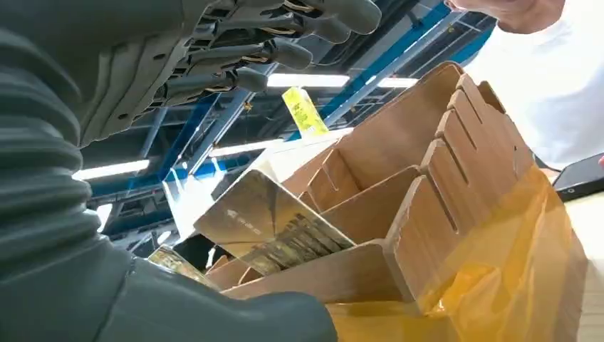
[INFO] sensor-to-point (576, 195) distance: 31 cm.
